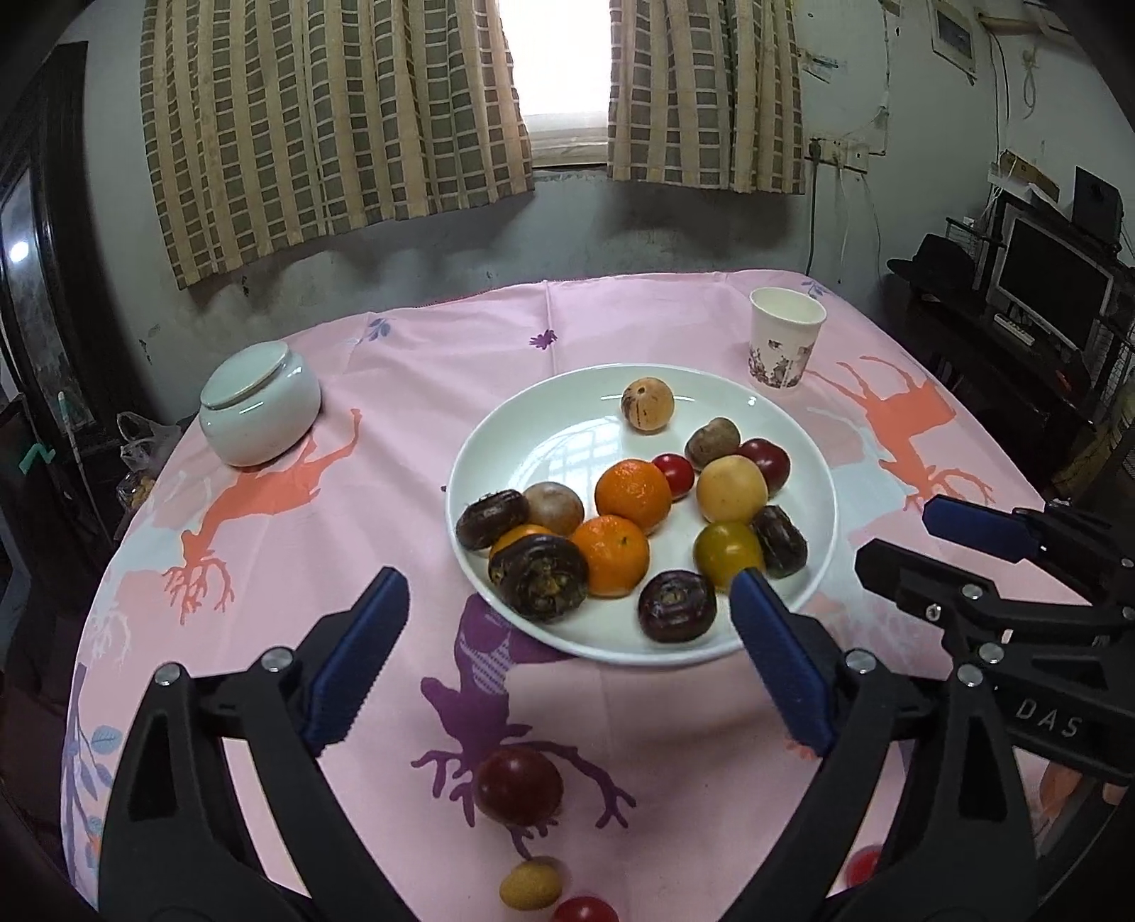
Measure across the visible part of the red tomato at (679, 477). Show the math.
True size ≈ 3.0 cm
Edges: (665, 453), (688, 492)
Apparent size = √((688 − 665)² + (492 − 453)²) = 45 px
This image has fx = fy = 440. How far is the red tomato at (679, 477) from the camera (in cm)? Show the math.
Depth = focal length × true size ÷ apparent size = 440 × 3.0 ÷ 45 = 29.3 cm
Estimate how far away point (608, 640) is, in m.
0.21
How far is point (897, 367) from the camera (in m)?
0.37
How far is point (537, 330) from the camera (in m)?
0.47
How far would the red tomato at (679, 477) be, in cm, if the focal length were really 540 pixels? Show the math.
Depth = focal length × true size ÷ apparent size = 540 × 3.0 ÷ 45 = 36.0 cm
